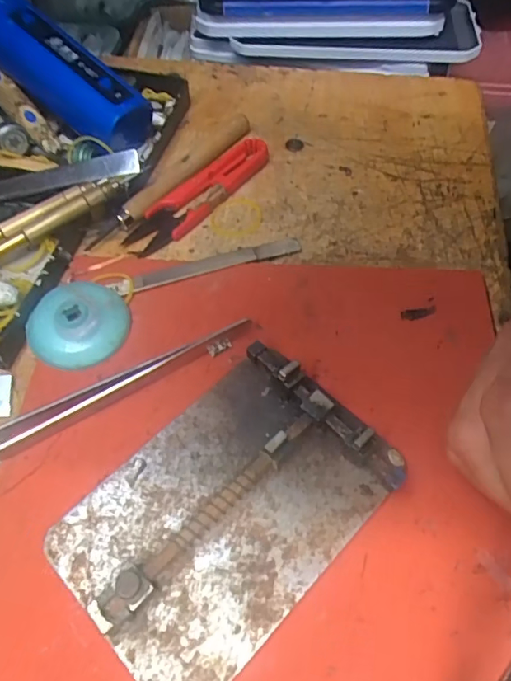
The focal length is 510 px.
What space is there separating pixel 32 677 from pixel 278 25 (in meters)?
0.380

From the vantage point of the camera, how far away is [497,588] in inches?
6.89

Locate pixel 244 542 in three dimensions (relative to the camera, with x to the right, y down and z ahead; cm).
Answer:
(-0.4, 7.2, 18.2)

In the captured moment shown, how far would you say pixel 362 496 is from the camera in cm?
18.9

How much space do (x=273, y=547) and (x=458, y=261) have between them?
16.9 centimetres

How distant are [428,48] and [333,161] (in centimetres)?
12.7

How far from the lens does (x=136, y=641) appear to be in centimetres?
16.5

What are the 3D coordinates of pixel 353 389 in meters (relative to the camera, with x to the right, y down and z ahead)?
(0.042, 0.021, 0.217)

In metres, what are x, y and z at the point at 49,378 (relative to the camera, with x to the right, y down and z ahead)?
(-0.090, 0.017, 0.222)

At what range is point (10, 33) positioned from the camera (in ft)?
0.883

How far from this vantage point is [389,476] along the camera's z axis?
0.610ft

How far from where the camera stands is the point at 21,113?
11.01 inches

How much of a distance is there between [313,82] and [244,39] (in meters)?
0.061

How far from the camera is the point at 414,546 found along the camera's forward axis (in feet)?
0.601

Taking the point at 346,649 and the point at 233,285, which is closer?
the point at 346,649

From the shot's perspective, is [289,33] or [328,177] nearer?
[328,177]

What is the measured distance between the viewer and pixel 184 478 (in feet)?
0.635

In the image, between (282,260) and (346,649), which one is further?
(282,260)

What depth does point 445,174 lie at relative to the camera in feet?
0.955

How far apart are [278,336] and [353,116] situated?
0.171 meters

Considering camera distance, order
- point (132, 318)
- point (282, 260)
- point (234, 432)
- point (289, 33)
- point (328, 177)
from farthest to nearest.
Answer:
point (289, 33), point (328, 177), point (282, 260), point (132, 318), point (234, 432)

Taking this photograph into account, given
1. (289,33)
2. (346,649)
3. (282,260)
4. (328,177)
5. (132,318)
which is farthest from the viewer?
(289,33)

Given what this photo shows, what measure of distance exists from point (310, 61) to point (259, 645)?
1.153 feet
